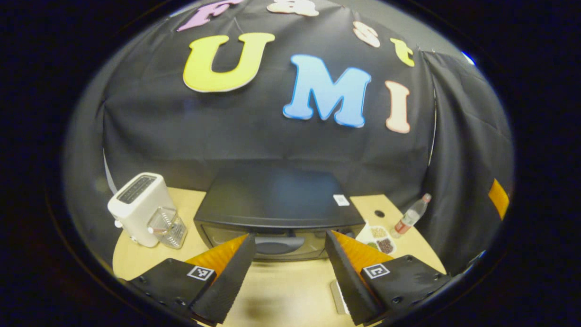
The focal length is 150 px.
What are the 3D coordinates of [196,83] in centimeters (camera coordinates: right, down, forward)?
(-35.9, -35.5, 42.1)

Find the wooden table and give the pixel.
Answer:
(287, 296)

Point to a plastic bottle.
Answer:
(413,217)

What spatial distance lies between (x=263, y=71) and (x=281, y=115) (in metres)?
0.21

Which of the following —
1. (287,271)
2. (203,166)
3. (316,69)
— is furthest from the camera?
(203,166)

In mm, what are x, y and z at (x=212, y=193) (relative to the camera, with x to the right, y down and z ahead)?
(-165, 72, 287)

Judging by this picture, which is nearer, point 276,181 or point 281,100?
point 276,181

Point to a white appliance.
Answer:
(139, 207)

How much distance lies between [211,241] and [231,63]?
2.123ft

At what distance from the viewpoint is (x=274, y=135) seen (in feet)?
1.94

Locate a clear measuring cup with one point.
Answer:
[168,226]

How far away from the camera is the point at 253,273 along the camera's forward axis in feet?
0.84

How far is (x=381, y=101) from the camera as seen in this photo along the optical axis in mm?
556

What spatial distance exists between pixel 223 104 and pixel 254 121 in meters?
0.14

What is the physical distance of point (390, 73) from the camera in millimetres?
505

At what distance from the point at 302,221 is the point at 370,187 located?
62.0 centimetres

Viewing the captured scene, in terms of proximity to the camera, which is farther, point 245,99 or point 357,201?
point 357,201

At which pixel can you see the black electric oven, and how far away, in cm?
[277,202], 29.2 cm

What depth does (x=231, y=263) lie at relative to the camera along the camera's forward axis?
0.08m

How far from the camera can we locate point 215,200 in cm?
26.7

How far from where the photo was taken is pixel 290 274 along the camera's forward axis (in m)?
0.27

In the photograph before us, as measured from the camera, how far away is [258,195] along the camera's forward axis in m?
0.30

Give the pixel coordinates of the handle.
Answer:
[279, 242]
